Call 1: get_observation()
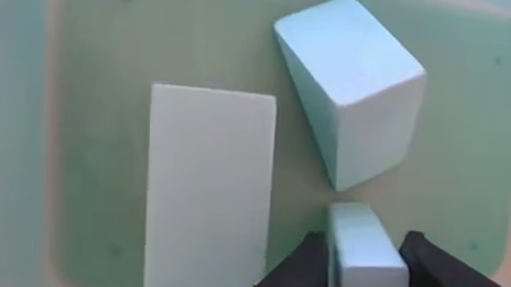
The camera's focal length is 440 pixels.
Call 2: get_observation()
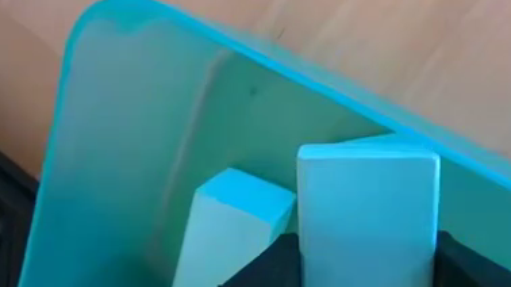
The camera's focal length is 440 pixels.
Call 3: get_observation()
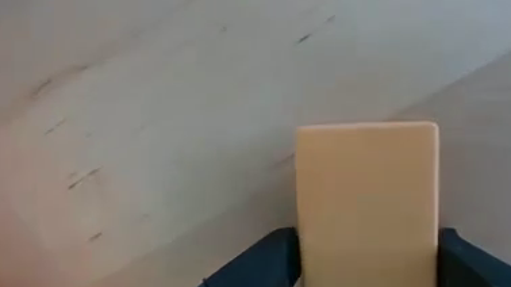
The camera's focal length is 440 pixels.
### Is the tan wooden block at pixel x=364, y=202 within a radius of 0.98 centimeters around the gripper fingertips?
No

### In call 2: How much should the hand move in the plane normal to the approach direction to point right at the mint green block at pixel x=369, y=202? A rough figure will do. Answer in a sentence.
In the plane perpendicular to the gripper's axis, the tool must move to align with the mint green block at pixel x=369, y=202 by 0 centimeters to the right and 2 centimeters up.

